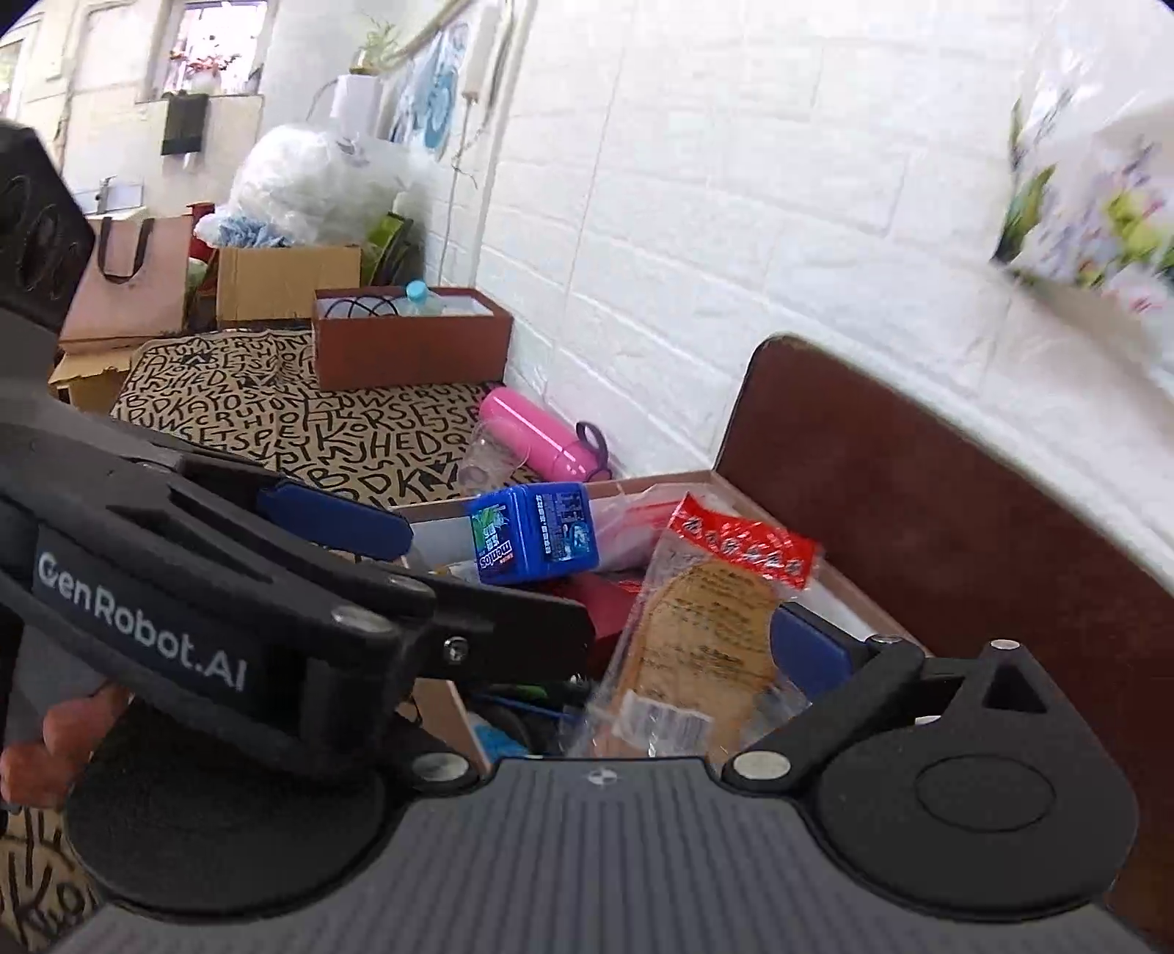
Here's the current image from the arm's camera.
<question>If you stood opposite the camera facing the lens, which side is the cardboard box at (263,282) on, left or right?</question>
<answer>right</answer>
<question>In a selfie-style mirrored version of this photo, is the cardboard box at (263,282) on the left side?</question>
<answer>no</answer>
